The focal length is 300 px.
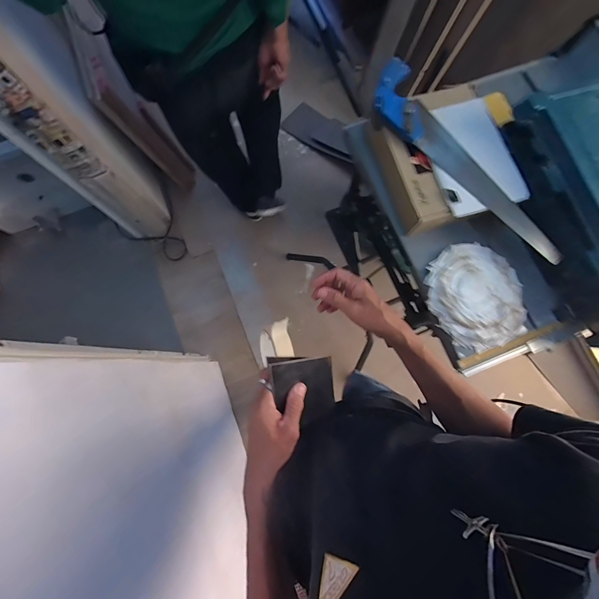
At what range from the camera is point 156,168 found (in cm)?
143.1

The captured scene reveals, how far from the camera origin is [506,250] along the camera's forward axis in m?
0.607

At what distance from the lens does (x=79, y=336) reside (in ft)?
4.856

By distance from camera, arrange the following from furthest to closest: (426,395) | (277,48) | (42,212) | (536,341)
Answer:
(42,212) > (277,48) > (536,341) > (426,395)

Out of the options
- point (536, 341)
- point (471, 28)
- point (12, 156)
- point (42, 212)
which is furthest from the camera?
point (42, 212)

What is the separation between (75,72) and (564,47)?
1423 millimetres

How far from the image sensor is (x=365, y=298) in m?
0.444

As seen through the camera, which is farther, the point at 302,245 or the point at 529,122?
the point at 302,245

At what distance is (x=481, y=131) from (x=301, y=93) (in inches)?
53.86

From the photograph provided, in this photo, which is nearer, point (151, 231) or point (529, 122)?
point (529, 122)

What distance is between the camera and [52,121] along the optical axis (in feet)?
2.810

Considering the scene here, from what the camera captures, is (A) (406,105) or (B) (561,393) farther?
(B) (561,393)

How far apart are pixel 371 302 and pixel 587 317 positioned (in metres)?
0.460

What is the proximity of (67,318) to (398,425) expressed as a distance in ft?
5.750

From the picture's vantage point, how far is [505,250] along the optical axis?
0.607 m

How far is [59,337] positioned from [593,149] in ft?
6.609

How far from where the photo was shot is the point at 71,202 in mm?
1672

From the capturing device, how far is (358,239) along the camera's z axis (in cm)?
99.1

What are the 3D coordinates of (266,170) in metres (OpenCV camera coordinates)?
(-0.144, -0.559, 1.279)

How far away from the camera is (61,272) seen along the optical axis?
1.572 meters

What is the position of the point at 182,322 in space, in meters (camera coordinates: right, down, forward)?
(-0.591, 0.118, 1.488)

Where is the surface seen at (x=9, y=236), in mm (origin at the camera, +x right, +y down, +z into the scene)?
(-1612, -351, 1642)

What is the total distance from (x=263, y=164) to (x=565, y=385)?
171.5 centimetres
